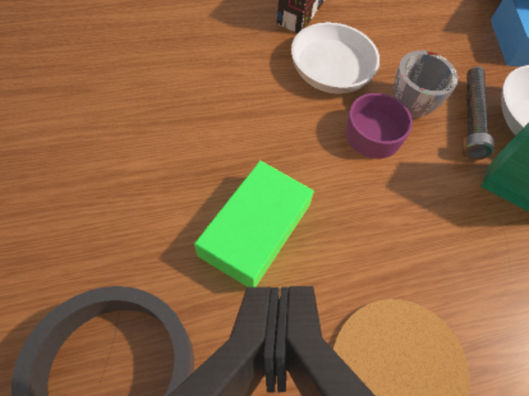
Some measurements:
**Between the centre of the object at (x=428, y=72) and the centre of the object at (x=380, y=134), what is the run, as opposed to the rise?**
56 millimeters.

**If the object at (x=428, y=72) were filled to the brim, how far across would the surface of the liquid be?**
41 millimeters.

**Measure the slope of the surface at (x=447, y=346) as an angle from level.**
0°.

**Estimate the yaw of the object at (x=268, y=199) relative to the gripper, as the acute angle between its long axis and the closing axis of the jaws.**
59°.

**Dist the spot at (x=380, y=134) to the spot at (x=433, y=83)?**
74 millimeters.

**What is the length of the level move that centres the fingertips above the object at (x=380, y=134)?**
207 millimeters.

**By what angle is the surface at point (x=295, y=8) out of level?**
90°.

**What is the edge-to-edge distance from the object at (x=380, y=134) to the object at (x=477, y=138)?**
49 millimeters.

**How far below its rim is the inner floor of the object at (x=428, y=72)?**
34 millimeters.

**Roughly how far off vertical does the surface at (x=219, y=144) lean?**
90°.

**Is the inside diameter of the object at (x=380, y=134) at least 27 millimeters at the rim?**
Yes.

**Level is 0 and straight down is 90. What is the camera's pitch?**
61°.

